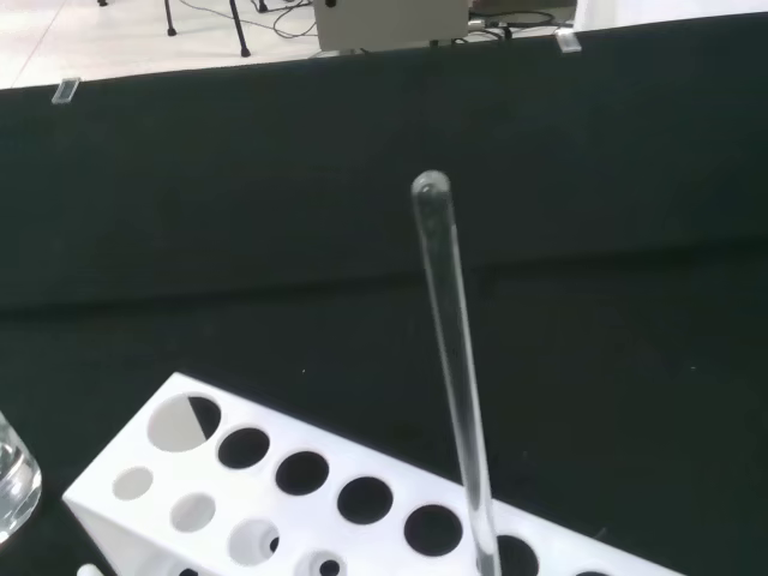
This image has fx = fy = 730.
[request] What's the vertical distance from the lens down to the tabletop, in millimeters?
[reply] It's 334 millimetres up.
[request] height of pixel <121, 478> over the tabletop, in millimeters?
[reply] Its height is 85 millimetres.
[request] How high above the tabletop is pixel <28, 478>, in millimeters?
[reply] Its height is 16 millimetres.
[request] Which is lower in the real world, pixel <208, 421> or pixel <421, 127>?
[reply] It's pixel <421, 127>.
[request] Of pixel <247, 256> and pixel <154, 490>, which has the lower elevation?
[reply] Pixel <247, 256> is lower.
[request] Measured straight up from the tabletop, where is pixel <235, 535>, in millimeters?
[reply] It's 85 millimetres up.
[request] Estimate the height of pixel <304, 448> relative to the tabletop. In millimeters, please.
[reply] Its height is 86 millimetres.
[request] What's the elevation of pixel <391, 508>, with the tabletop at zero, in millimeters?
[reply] Its height is 87 millimetres.
